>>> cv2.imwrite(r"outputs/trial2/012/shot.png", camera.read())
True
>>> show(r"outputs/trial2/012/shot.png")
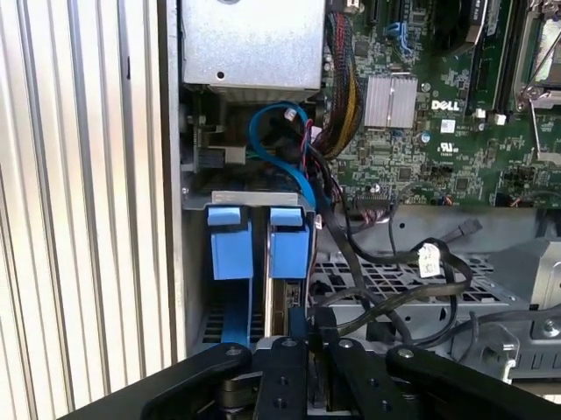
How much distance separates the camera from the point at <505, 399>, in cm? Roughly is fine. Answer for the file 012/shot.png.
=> From the lens, the point at <505, 399> is about 8 cm away.
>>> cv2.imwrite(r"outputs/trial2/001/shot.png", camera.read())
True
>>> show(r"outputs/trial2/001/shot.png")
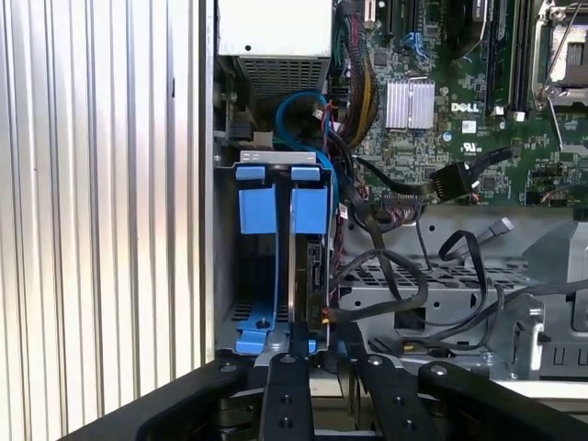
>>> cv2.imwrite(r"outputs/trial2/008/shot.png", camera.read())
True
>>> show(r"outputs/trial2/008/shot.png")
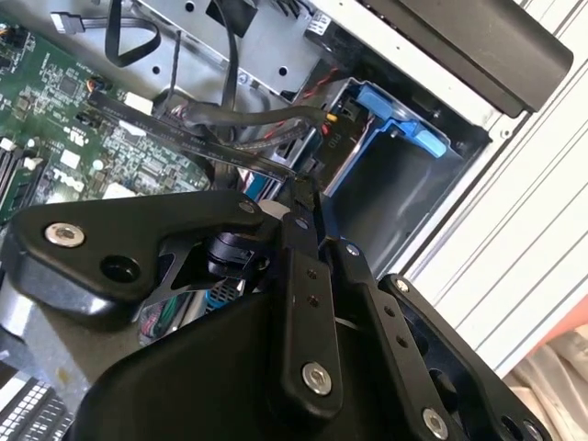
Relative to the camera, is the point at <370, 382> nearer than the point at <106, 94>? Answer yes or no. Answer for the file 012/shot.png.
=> Yes
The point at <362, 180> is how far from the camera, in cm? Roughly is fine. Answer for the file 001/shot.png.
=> Along the camera's viewing axis, the point at <362, 180> is 35 cm out.
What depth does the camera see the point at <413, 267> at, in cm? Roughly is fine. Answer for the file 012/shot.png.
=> Seen from the camera, the point at <413, 267> lies at a depth of 34 cm.
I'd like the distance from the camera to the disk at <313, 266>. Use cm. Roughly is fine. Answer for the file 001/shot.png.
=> The distance between the camera and the disk at <313, 266> comes out to 22 cm.
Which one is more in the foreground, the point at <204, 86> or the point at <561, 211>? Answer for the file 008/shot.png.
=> Depth-wise, of the point at <204, 86> and the point at <561, 211>, the nearer is the point at <204, 86>.
